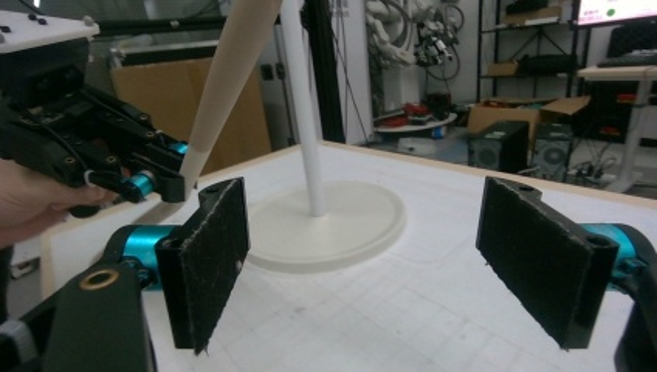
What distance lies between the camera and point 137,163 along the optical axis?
22.8cm

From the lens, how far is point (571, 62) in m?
2.428

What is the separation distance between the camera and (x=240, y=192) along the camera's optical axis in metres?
0.095

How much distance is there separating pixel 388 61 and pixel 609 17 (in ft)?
5.231

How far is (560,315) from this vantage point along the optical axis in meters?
0.072

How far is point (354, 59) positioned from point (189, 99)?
1.228 meters

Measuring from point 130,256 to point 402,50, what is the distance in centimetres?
297.3

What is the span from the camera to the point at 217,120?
19.4 cm

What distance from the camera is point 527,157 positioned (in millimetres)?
1766

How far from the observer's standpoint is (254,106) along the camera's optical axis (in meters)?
1.900

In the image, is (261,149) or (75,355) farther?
(261,149)

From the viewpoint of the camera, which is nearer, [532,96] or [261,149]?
[261,149]

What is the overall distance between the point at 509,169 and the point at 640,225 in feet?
4.778

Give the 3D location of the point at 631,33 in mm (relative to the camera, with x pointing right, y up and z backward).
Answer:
(1987, 998, -2200)

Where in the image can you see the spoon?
(234, 79)

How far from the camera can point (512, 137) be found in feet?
5.314

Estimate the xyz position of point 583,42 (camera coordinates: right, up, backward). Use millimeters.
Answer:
(1923, 1077, -2520)

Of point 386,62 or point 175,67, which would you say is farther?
point 386,62
